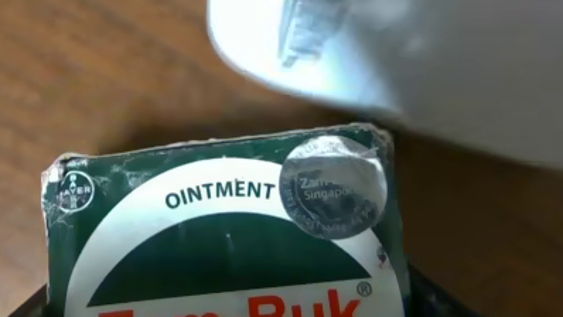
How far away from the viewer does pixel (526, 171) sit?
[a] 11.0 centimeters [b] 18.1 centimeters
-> [a] 11.0 centimeters
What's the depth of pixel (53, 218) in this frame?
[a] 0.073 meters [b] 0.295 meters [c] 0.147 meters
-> [a] 0.073 meters
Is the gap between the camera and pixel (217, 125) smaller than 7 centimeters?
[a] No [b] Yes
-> [a] No
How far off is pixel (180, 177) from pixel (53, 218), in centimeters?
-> 2.2 centimeters
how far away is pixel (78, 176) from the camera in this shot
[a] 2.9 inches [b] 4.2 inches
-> [a] 2.9 inches
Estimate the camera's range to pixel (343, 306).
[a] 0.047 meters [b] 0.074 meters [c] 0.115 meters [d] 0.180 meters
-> [b] 0.074 meters
